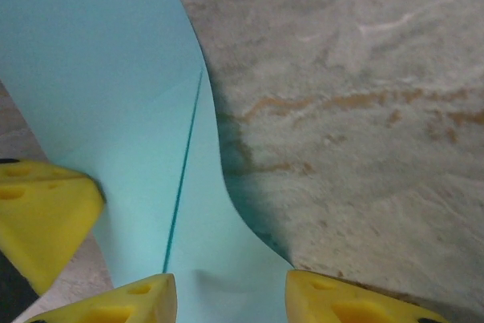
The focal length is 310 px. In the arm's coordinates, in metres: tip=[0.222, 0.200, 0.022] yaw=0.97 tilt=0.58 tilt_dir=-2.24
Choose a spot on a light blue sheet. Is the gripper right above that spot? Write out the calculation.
Light blue sheet: at (96, 56)
Going straight down, the gripper lands at: (248, 268)
Offset right in the image ≈ -0.056 m
Offset up in the image ≈ 0.064 m
Image right, in the arm's axes = (cos(yaw), sin(yaw)) = (cos(0.97), sin(0.97)) = (0.565, 0.825)
Image up, in the arm's axes = (-sin(yaw), cos(yaw)) = (-0.825, 0.565)
Move = offset right × image right + offset up × image up = -0.056 × (0.565, 0.825) + 0.064 × (-0.825, 0.565) = (-0.084, -0.010) m
New position = tip + move = (0.222, 0.200) + (-0.084, -0.010) = (0.138, 0.190) m
Length of the move = √((-0.084)² + (-0.010)²) = 0.085 m
Lined up (within 0.02 m)? 0.085 ≥ 0.02, so no
